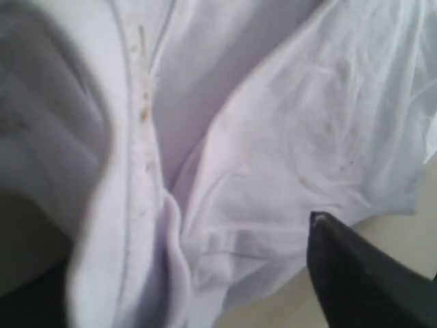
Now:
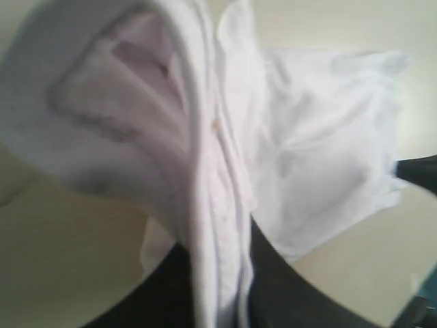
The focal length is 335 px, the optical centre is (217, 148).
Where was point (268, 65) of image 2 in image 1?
out of view
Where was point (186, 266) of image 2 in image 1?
on the gripper
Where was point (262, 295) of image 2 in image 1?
on the gripper
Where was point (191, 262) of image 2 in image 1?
on the gripper
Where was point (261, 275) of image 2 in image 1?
on the gripper
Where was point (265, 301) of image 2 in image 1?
on the gripper
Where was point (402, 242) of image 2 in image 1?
out of view
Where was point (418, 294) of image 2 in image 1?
out of view
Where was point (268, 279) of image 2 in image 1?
on the gripper
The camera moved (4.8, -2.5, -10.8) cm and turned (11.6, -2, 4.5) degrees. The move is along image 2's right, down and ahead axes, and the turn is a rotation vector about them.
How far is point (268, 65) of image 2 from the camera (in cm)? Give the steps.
In image 1: out of view, so can't triangulate
Estimated depth ≈ 33.1 cm
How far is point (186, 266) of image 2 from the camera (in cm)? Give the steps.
In image 1: it moves with the camera, so can't triangulate
Estimated depth ≈ 8.2 cm
